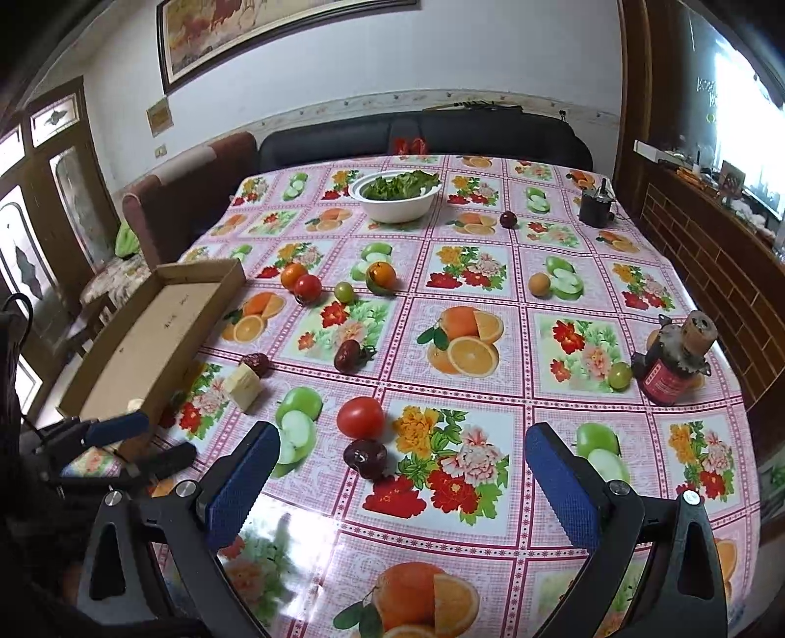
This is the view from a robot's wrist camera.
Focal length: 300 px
Question: What width must the gripper clear to close on the dark plum?
Answer: It's about 2.9 cm across.

Question: Find which of the dark sofa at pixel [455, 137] and the dark plum lies farther from the camera.
Answer: Farther: the dark sofa

Question: Could you estimate how far the dark red fruit at pixel [348, 355] is from the camera?
Answer: 25.9 cm, roughly.

Question: Would you say the small green fruit at pixel [344, 292] or the chair is farther from the camera?
Answer: The chair is further.

